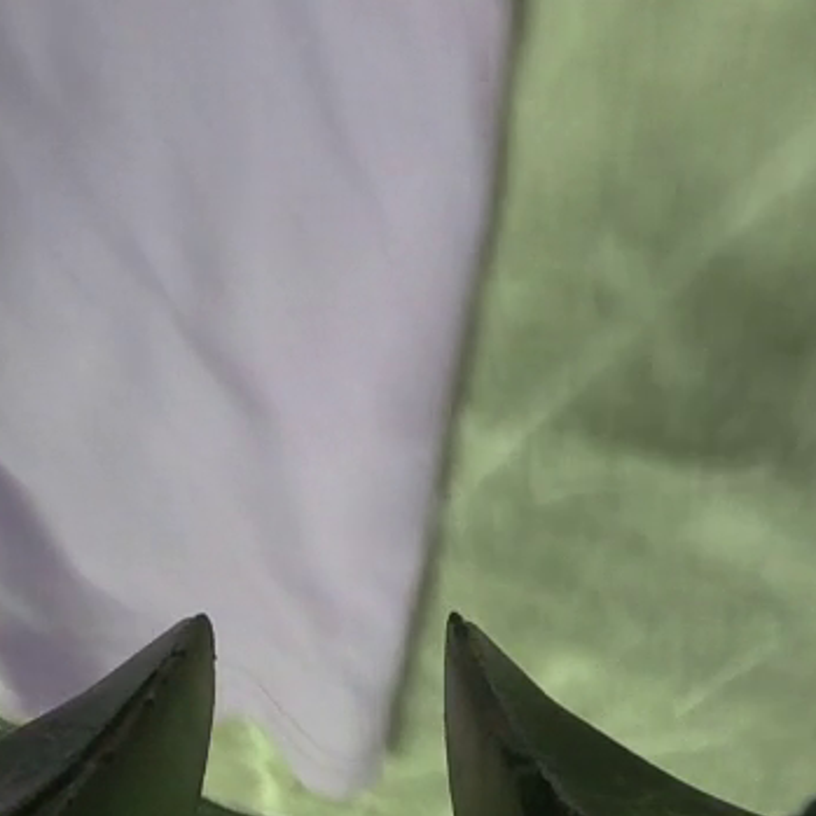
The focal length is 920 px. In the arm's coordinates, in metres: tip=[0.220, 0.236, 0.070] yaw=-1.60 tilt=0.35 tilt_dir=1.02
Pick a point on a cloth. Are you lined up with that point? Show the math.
Cloth: pixel (40, 291)
Where the gripper would land: (419, 442)
Error right in the image ≈ -0.083 m
Error up in the image ≈ 0.024 m
Image right, in the arm's axes = (cos(yaw), sin(yaw)) = (cos(-1.60), sin(-1.60)) = (-0.029, -1.000)
Image up, in the arm's axes = (-sin(yaw), cos(yaw)) = (1.000, -0.029)
Move = error right · image right + error up · image up = -0.083 · (-0.029, -1.000) + 0.024 · (1.000, -0.029) = (0.026, 0.082) m
New position = tip + move = (0.220, 0.236) + (0.026, 0.082) = (0.246, 0.318) m
Length of the move = √(0.026² + 0.082²) = 0.086 m
Lined up (within 0.02 m)? 0.086 ≥ 0.02, so no
